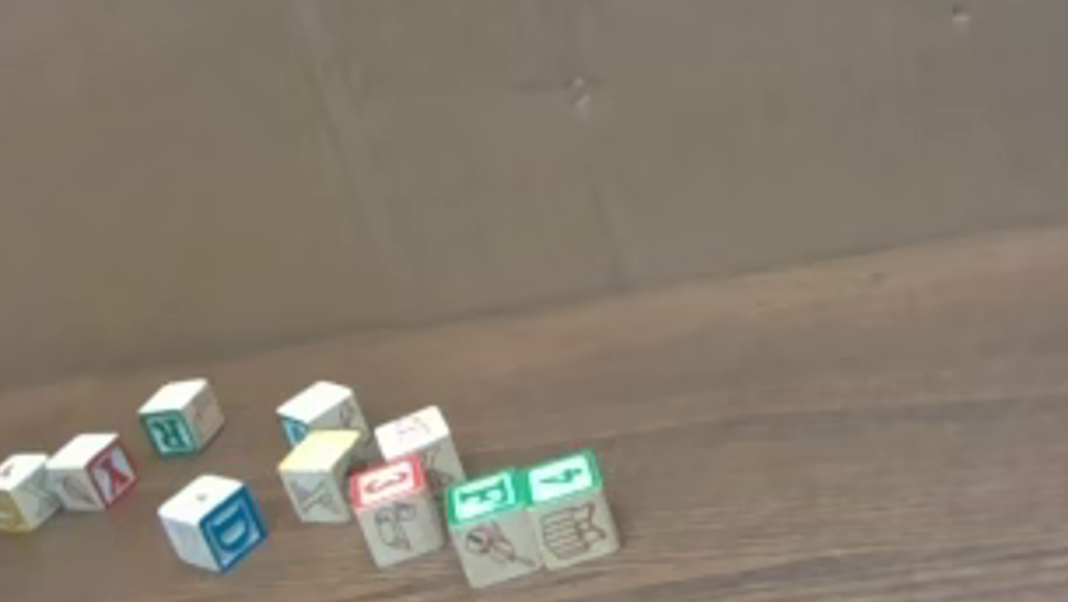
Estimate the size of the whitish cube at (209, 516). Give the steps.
Physical span ≈ 4.1 cm
Opposite edges: (192, 481), (233, 563)
Apparent span = √((233 - 192)² + (563 - 481)²) = 92 px
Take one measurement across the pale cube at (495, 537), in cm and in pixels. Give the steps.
Physical span ≈ 3.9 cm
Opposite edges: (481, 481), (506, 579)
Apparent span = √((506 - 481)² + (579 - 481)²) = 101 px
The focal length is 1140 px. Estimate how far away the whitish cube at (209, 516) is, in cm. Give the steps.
Distance = focal length × physical span / apparent span = 1140 × 4.1 / 92 = 50.8 cm
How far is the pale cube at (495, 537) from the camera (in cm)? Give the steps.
Distance = focal length × physical span / apparent span = 1140 × 3.9 / 101 = 44.0 cm
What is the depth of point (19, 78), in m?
0.717
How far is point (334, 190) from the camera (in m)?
0.684
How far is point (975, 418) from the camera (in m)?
0.443
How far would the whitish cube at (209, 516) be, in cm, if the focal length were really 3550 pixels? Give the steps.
Distance = focal length × physical span / apparent span = 3550 × 4.1 / 92 = 158.2 cm
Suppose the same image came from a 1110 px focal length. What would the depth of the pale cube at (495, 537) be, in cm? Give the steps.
Distance = focal length × physical span / apparent span = 1110 × 3.9 / 101 = 42.9 cm
